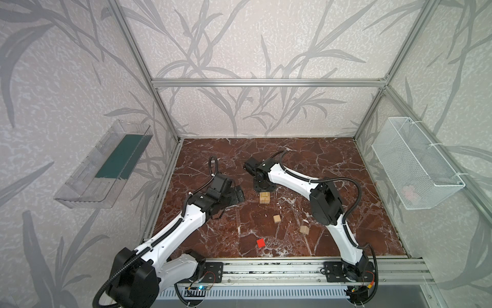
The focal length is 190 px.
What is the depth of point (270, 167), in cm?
68.8
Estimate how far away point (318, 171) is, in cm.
107.8
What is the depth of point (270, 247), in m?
0.817
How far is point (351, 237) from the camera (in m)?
0.624
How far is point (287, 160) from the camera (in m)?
1.128
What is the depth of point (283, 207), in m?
0.936
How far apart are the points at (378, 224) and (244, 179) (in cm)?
68.5
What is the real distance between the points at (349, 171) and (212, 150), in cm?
81.7
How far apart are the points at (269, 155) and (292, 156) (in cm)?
14.0
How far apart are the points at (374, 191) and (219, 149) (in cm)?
91.2
